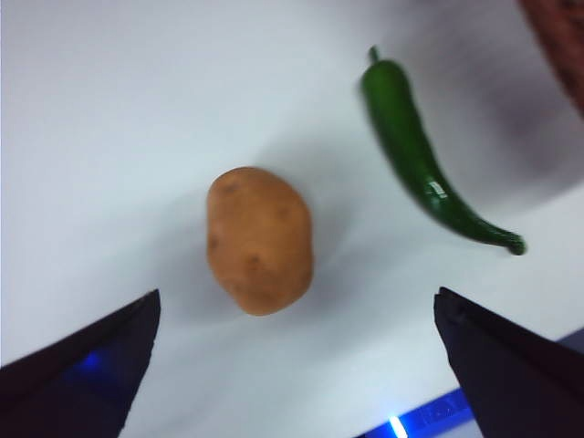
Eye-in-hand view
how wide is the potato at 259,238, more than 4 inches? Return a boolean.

false

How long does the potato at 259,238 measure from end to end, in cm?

8.5 centimeters

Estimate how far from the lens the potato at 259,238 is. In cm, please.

21.7 centimeters

